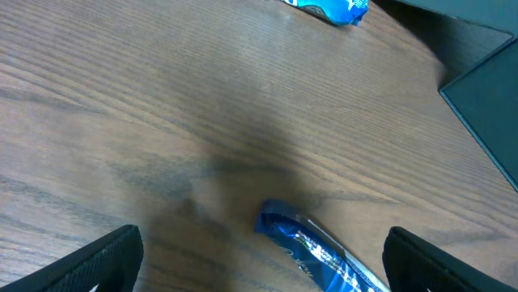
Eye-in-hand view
<question>Does the blue-edged packet seen at (324, 259) appear on the left or right relative to the tool tip?</question>
<answer>right</answer>
<question>How much farther forward along the tool axis is the blue-edged packet seen at (324, 259) than the fingertips in cm? Roughly is fine. Leave out the unit.</question>
<answer>6</answer>
<question>Find the gripper-frame vertical offset from the pointing axis to the blue-edged packet seen at (324, 259). Report lengths in cm. Roughly is fine. Leave out the unit. Use signs: + is up.</question>
<answer>-8</answer>
